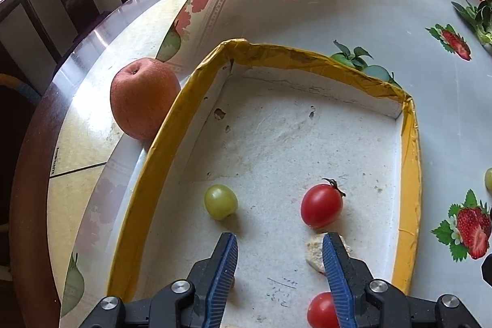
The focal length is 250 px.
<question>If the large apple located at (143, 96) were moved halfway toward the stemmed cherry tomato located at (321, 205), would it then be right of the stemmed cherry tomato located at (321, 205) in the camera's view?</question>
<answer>no</answer>
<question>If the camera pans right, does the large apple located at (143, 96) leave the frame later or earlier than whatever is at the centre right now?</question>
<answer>earlier</answer>
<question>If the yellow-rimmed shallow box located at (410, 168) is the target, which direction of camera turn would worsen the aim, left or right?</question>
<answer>left</answer>
